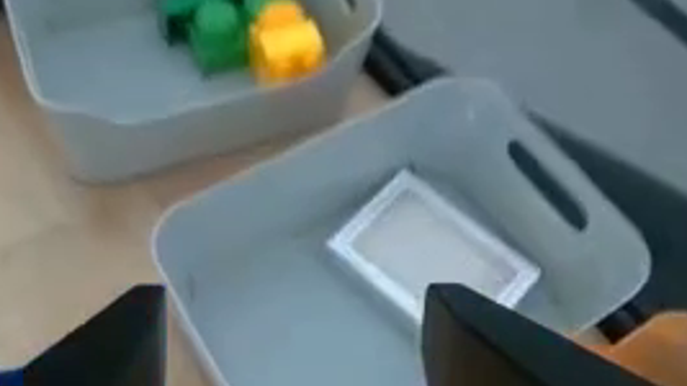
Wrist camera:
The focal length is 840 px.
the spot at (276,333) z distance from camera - 43.0 centimeters
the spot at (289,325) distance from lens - 43.4 centimeters
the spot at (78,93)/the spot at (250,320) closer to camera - The spot at (250,320)
